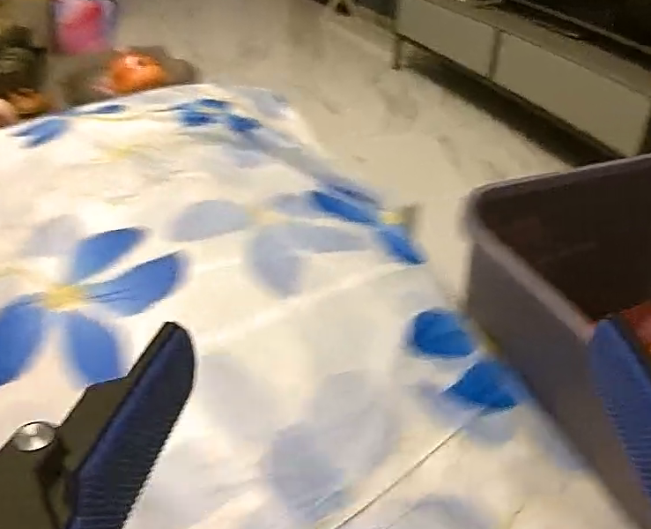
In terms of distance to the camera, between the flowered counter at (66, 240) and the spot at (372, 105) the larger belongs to the spot at (372, 105).
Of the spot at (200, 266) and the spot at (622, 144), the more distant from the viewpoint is the spot at (622, 144).
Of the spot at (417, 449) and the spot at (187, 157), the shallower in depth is the spot at (417, 449).
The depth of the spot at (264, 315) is 0.215 m.
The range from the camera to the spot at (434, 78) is 2.261 m.
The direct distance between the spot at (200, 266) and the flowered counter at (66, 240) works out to 0.073 m.
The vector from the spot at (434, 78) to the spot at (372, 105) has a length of 0.503 m.
